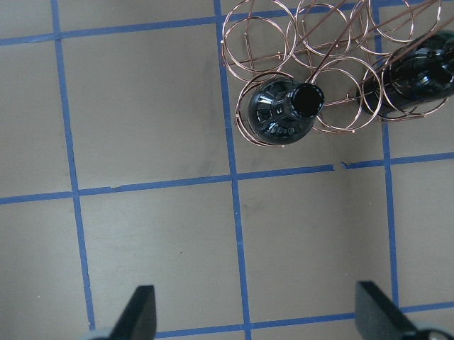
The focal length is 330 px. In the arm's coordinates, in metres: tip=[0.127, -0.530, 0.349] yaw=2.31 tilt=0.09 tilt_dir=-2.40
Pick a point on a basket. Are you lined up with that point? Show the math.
Basket: at (273, 42)
Where the gripper would land: (237, 206)
Error right in the image: about 0.059 m
Error up in the image: about 0.249 m
Image right, in the arm's axes = (cos(yaw), sin(yaw)) = (cos(2.31), sin(2.31)) = (-0.674, 0.739)
Image up, in the arm's axes = (-sin(yaw), cos(yaw)) = (-0.739, -0.674)
Move = error right * image right + error up * image up = 0.059 * (-0.674, 0.739) + 0.249 * (-0.739, -0.674) = (-0.224, -0.124) m
Goal = tip + move = (0.127, -0.530) + (-0.224, -0.124) = (-0.097, -0.654) m
Length of the move = sqrt((-0.224)^2 + (-0.124)^2) = 0.256 m
Lined up (within 0.02 m)? 0.256 >= 0.02, so no
